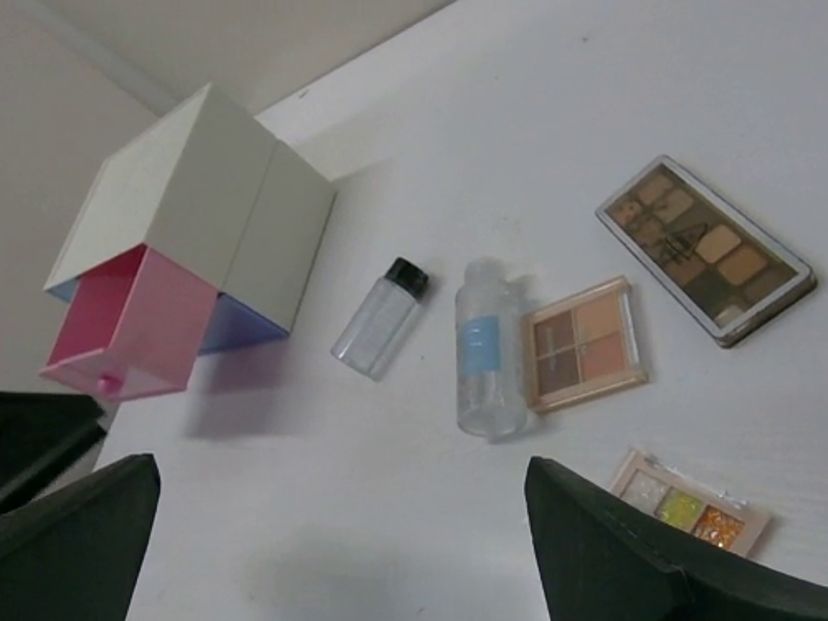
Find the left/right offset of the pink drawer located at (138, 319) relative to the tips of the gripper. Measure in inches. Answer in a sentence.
The horizontal offset in the image from the tool tip to the pink drawer located at (138, 319) is 6.9 inches to the left.
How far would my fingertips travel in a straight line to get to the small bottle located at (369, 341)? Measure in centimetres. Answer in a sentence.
The gap from the gripper tips to the small bottle located at (369, 341) is around 34.3 centimetres.
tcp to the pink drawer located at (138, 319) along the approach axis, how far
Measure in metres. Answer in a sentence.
The approach depth from the fingertips to the pink drawer located at (138, 319) is about 0.292 metres.
